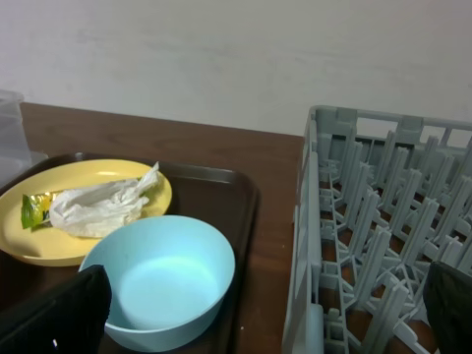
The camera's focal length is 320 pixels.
**How much reach is still needed along the approach axis to get level with the blue bowl @ [160, 280]?
1) 15 centimeters
2) 10 centimeters**
1

**How far must the arm move sideways so the gripper is aligned with the blue bowl @ [160, 280]?
1) left: 9 centimeters
2) right: 9 centimeters**
1

